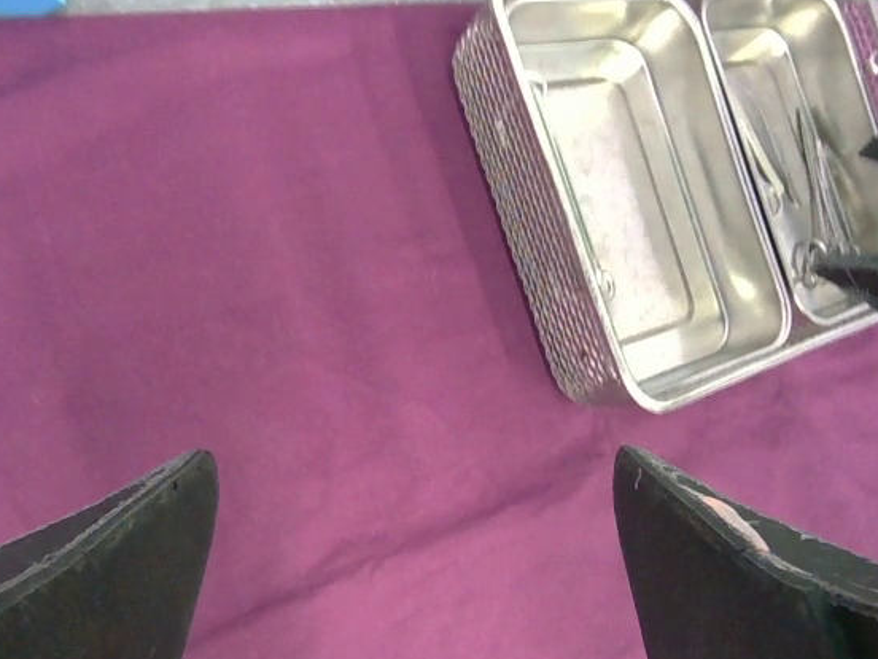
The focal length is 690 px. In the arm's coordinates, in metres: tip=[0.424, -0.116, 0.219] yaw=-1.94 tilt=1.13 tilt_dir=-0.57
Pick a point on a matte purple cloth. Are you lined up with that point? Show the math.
Matte purple cloth: pixel (121, 242)
Where the gripper would land, going straight down: (253, 499)
Error right in the picture ~ -0.068 m
Error up in the picture ~ 0.118 m
Picture right, in the arm's axes = (cos(yaw), sin(yaw)) = (cos(-1.94), sin(-1.94)) = (-0.361, -0.933)
Picture up, in the arm's axes = (-sin(yaw), cos(yaw)) = (0.933, -0.361)
Move = error right * picture right + error up * picture up = -0.068 * (-0.361, -0.933) + 0.118 * (0.933, -0.361) = (0.135, 0.021) m
New position = tip + move = (0.424, -0.116) + (0.135, 0.021) = (0.559, -0.095) m
Length of the move = sqrt(0.135**2 + 0.021**2) = 0.137 m
Lined up (within 0.02 m)? 0.137 >= 0.02, so no
